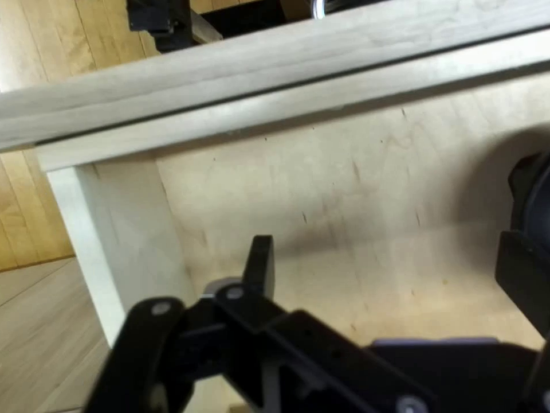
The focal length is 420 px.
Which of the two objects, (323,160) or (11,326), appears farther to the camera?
(11,326)

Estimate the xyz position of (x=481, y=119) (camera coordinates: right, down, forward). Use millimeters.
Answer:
(129, -54, 252)

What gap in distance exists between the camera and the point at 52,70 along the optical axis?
97.6 cm

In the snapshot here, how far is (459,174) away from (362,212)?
67mm

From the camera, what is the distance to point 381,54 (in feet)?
0.495

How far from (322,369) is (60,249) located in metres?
1.132

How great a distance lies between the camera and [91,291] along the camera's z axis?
0.204m

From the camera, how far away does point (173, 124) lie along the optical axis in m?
0.179

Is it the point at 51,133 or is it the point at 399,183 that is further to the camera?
the point at 399,183

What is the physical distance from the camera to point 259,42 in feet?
0.501

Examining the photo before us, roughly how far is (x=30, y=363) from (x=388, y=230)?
0.444 m

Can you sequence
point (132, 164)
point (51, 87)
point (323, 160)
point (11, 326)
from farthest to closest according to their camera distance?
point (11, 326) > point (323, 160) > point (132, 164) > point (51, 87)

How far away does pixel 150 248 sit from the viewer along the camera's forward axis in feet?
0.815

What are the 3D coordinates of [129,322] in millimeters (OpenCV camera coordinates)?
(-35, 28, 104)

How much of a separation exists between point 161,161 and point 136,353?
0.201 m

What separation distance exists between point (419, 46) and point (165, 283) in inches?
7.54

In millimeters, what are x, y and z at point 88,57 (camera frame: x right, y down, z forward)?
(-411, -331, 959)

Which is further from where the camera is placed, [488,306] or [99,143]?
[488,306]

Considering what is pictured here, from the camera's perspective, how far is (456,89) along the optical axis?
249mm

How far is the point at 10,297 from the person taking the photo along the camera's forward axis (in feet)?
2.574

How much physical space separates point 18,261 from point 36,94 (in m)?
1.089

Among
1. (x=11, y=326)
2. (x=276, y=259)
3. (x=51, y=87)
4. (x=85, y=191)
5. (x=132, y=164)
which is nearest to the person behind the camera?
(x=51, y=87)

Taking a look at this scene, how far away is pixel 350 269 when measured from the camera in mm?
285
